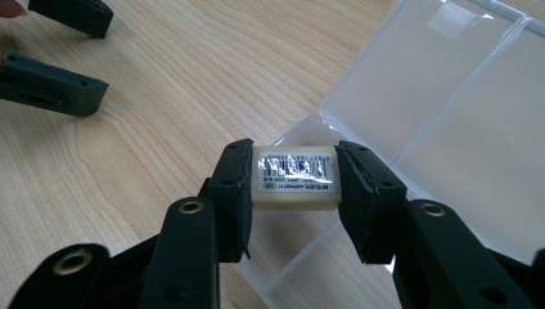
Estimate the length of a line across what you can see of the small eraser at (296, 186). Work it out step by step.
True size: about 2.2 cm
Edge pixels: (296, 147), (296, 209)
Size in the image = 209 - 147 = 62 px
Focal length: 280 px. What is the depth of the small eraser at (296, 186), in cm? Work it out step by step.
Distance = focal length * true size / size in the image = 280 * 2.2 / 62 = 9.9 cm
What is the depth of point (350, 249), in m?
0.123
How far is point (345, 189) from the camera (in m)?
0.090
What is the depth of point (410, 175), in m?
0.120
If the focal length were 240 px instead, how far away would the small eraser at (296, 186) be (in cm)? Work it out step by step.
Distance = focal length * true size / size in the image = 240 * 2.2 / 62 = 8.5 cm
